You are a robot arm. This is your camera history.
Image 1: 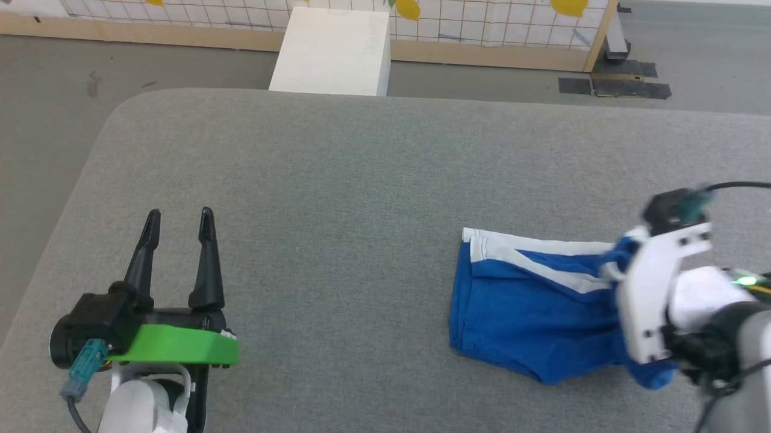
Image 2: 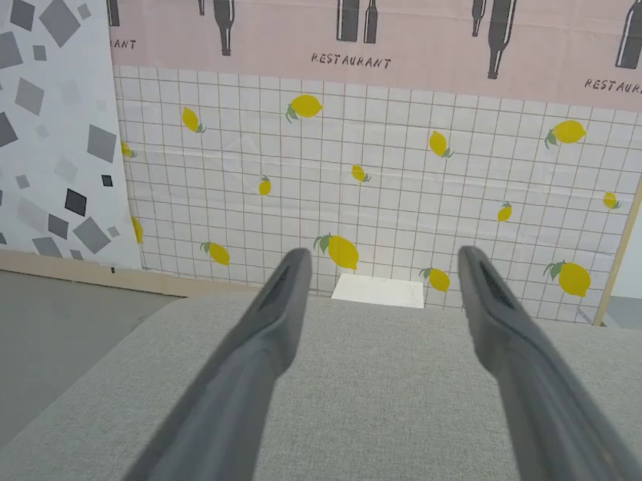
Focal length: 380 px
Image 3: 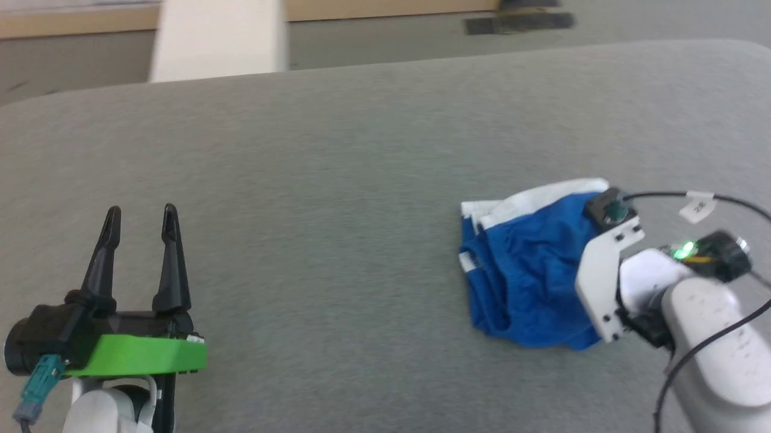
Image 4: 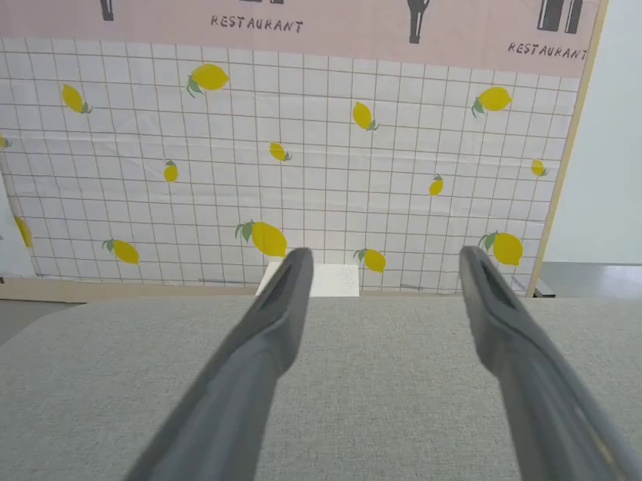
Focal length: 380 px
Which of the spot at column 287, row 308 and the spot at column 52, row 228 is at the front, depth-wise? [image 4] the spot at column 287, row 308
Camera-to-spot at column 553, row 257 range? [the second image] roughly 0.861 m
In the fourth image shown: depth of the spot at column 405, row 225 roughly 0.888 m
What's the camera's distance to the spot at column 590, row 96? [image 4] roughly 0.895 m
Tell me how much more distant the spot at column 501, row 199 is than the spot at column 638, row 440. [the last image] roughly 0.610 m
